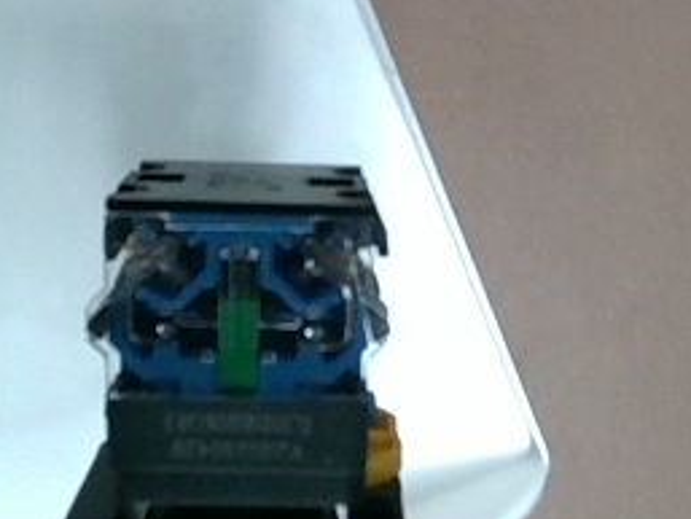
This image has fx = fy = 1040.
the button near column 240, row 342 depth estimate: 129 mm
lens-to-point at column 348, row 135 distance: 282 mm
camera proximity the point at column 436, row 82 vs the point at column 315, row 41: The point at column 315, row 41
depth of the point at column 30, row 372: 300 mm
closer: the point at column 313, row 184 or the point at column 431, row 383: The point at column 313, row 184
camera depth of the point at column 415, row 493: 292 mm
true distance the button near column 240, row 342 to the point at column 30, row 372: 189 mm
